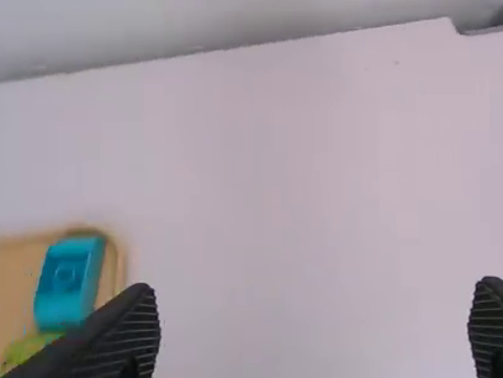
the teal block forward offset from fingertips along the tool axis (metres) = 0.168
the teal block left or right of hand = left
